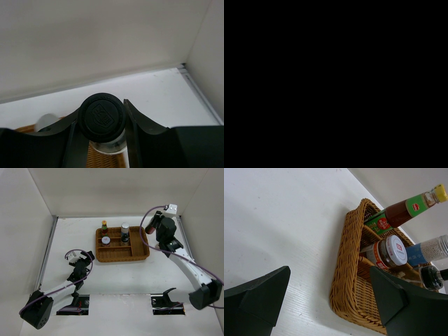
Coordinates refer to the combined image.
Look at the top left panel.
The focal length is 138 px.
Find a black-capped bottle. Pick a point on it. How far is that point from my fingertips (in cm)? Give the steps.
Where the fingertips would meet: at (107, 103), depth ≈ 14.9 cm
Black-capped bottle: at (101, 117), depth ≈ 9.2 cm
Forward = object depth − fingertip depth = 9.2 − 14.9 = -5.7 cm
Right of the fingertips ≈ -0.2 cm
Down from the fingertips ≈ 0.2 cm
Distance = √(forward² + right² + down²) = √((-5.7)² + (-0.2)² + 0.2²) = 5.7 cm
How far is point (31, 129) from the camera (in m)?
0.452
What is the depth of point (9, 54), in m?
0.474
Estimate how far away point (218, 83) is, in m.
0.478
